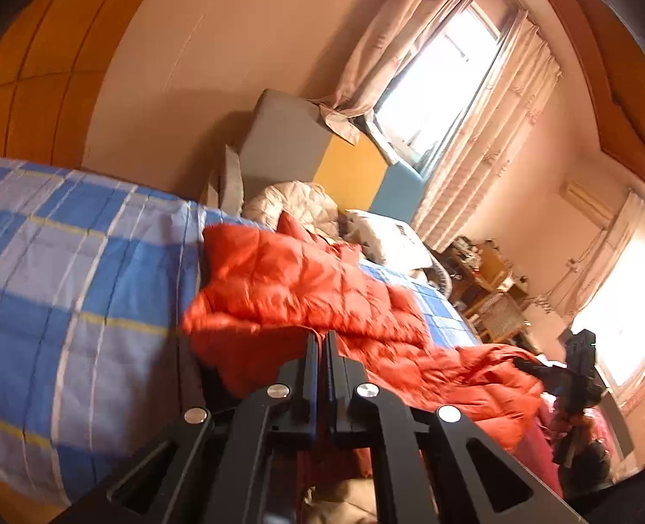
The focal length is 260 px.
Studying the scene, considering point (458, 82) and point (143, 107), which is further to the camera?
point (458, 82)

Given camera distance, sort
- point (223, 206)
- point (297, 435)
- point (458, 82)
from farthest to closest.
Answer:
1. point (458, 82)
2. point (223, 206)
3. point (297, 435)

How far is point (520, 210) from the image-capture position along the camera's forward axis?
2153mm

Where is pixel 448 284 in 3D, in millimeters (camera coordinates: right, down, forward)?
(682, 115, 1315)

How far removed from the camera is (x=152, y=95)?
958mm

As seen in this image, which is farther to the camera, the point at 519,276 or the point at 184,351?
the point at 519,276

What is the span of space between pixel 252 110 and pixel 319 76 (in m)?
0.399

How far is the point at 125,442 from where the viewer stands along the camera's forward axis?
0.129 m

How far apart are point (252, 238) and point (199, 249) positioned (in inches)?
3.70

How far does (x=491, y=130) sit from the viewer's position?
4.495 feet

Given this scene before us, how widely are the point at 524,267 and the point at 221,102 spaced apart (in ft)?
10.803

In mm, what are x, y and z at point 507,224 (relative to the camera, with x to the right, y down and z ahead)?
(1937, -414, 2249)

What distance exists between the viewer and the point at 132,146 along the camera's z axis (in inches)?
42.12

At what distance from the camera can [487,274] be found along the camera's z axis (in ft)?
6.906

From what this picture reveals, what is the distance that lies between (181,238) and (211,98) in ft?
3.706

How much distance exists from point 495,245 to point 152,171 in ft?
9.847

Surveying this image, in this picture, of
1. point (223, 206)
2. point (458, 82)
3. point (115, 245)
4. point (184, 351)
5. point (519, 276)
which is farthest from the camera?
point (519, 276)

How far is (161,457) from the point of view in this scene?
0.044m

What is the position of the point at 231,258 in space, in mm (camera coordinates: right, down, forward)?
(-125, -6, 346)

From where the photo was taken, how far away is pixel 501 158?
1.529m

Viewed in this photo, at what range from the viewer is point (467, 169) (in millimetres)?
1543

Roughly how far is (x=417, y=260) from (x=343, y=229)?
39.5cm

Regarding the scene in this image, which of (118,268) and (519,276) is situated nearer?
(118,268)
